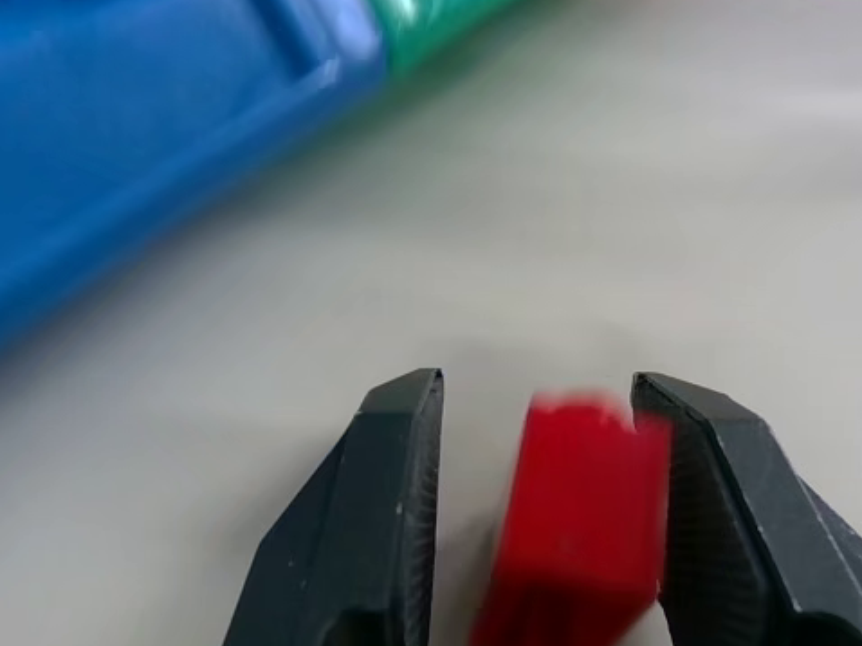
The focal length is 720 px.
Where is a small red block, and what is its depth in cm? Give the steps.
Pixel: (574, 527)
Endpoints: (504, 517), (663, 556)
Apparent span = sqrt((663 - 504)^2 + (556 - 517)^2) = 164 px
Real span ≈ 1.6 cm
Depth = focal length * real span / apparent span = 720 * 1.6 / 164 = 7.0 cm
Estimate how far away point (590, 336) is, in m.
0.123
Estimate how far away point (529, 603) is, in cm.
7.3
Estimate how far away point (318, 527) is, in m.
0.065
